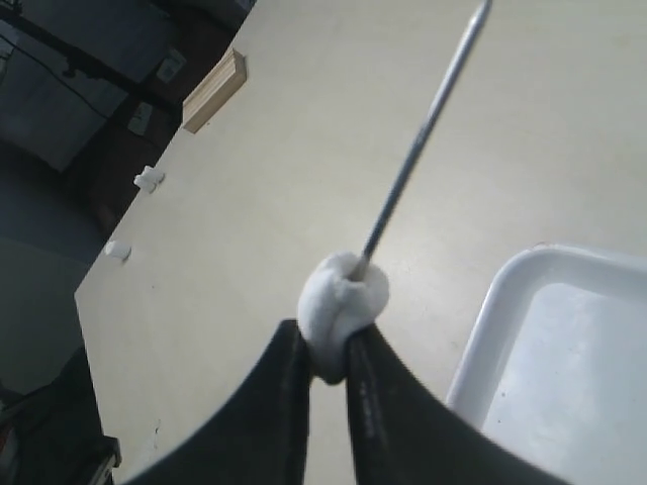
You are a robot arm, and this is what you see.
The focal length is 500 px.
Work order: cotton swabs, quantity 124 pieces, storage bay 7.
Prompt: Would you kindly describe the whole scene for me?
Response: A pale table fills most of the view, with a white tray at the lower right and a wooden piece and small white items along its far left edge. In the foreground, two dark gripper fingers pinch a white, soft-looking item attached to a slim grey rod. The area beyond the table is dark, with some equipment and a cable visible.

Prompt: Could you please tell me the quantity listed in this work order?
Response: 124 pieces

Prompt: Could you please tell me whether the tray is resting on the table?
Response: Yes, the tray is on the table.

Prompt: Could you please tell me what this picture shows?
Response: Dark gripper fingers are holding a soft white item with a thin metallic rod sticking out of it, above a pale tabletop with a white tray on it.

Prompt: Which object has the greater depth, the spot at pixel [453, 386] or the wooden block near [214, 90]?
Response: The wooden block near [214, 90].

